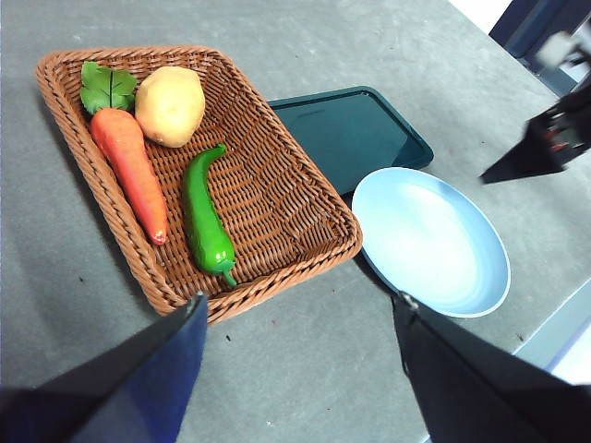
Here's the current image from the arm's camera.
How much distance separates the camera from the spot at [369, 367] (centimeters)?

about 37cm

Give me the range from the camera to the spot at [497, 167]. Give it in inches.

about 18in

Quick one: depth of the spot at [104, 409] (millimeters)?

about 75mm

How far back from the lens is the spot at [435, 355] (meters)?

about 0.10m

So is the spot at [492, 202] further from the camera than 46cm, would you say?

yes

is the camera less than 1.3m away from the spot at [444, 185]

yes

